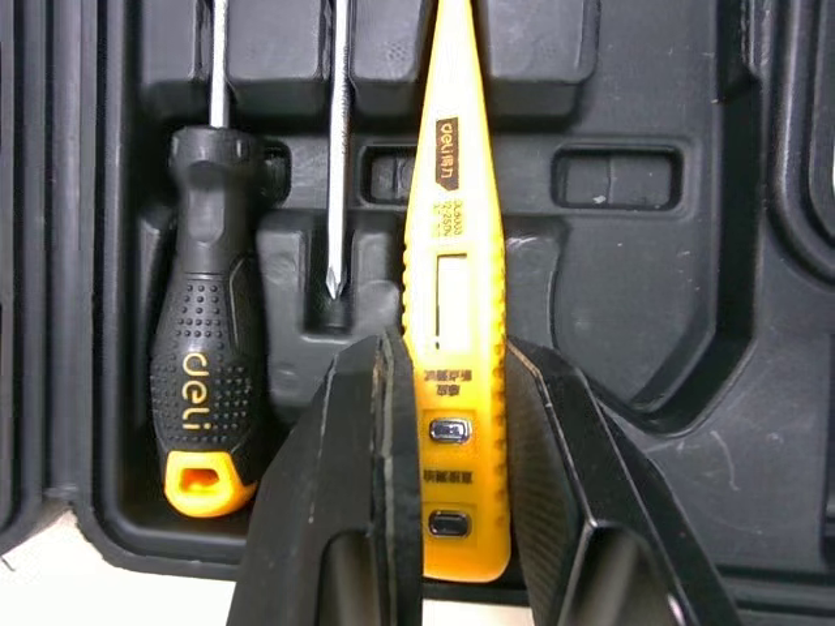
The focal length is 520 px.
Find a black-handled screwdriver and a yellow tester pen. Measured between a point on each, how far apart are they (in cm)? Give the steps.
Black-handled screwdriver: pixel (210, 378), depth ≈ 10.2 cm
Yellow tester pen: pixel (444, 196), depth ≈ 9.5 cm
Gap in the image plane ≈ 5.7 cm
Depth gap = 10.2 - 9.5 = 0.7 cm
Total distance = sqrt(gap in the image plane^2 + depth gap^2) = sqrt(5.7^2 + 0.7^2) = 5.7 cm
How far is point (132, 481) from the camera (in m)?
0.110
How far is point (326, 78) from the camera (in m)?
0.100
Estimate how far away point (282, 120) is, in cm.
11.0
